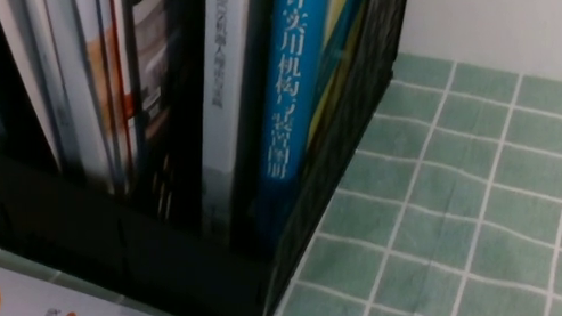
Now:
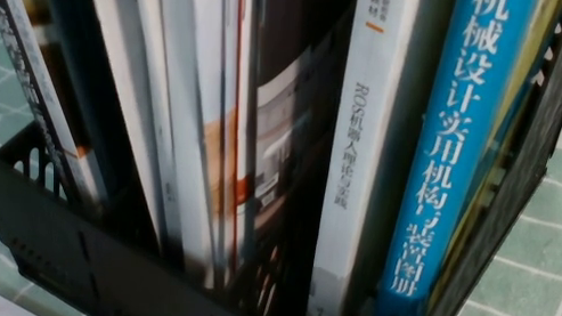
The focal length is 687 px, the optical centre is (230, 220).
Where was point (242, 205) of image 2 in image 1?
[132, 119]
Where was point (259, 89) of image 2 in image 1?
[133, 8]
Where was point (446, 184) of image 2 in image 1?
[296, 73]
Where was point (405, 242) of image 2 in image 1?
[272, 130]
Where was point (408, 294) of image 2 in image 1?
[281, 177]
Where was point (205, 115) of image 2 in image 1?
[86, 35]
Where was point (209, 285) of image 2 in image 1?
[113, 194]
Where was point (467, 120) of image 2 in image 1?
[304, 15]
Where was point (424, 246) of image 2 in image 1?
[287, 131]
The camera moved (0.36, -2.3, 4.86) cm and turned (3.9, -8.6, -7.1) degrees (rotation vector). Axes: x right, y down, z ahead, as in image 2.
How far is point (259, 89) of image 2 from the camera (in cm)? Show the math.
Same point in image 1: (133, 8)
Lens distortion: small
Corrected for the turn = (133, 8) rotated by (-3.9, 8.6, 7.1) degrees = (261, 56)
Shift in y = 56 - 89 = -33 px
Pixels from centre = 56 - 220 = -164 px
Depth = (focal length * move down - pixels from centre * move ahead) / shift = (687 * (-2.3) - (-164) * 4.86) / (-33) = (-1580.1 - (-797.04)) / (-33) = -783.06 / (-33) = 23.7 cm
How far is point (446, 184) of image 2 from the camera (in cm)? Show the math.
Same point in image 1: (296, 73)
Lens distortion: small
Corrected for the turn = (296, 73) rotated by (-3.9, 8.6, 7.1) degrees = (416, 134)
Shift in y = 134 - 184 = -50 px
Pixels from centre = 134 - 220 = -86 px
Depth = (focal length * move down - pixels from centre * move ahead) / shift = (687 * (-2.3) - (-86) * 4.86) / (-50) = (-1580.1 - (-417.96)) / (-50) = -1162.14 / (-50) = 23.2 cm
